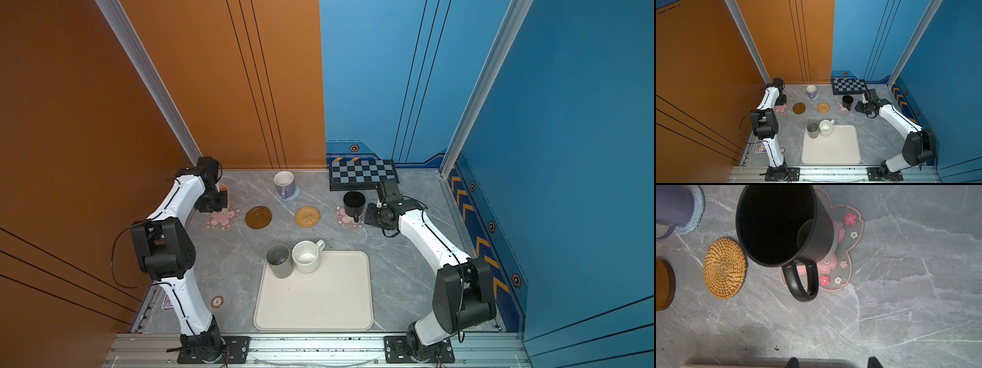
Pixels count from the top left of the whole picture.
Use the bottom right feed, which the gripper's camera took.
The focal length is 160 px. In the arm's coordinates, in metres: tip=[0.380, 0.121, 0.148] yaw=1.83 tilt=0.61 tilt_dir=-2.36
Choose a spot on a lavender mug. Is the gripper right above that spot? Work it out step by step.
Lavender mug: pixel (660, 202)
Where the gripper would land: (863, 318)
Offset right in the image ~ -0.337 m
Offset up in the image ~ 0.180 m
Image right, in the arm's axes = (cos(yaw), sin(yaw)) = (cos(1.83), sin(1.83)) = (-0.256, 0.967)
Image up, in the arm's axes = (-sin(yaw), cos(yaw)) = (-0.967, -0.256)
Move = offset right * image right + offset up * image up = -0.337 * (-0.256, 0.967) + 0.180 * (-0.967, -0.256) = (-0.088, -0.372) m
New position = tip + move = (0.380, 0.121) + (-0.088, -0.372) = (0.292, -0.251) m
Distance to move = sqrt((-0.088)**2 + (-0.372)**2) = 0.382 m
Lined up (within 0.02 m)? 0.382 >= 0.02, so no
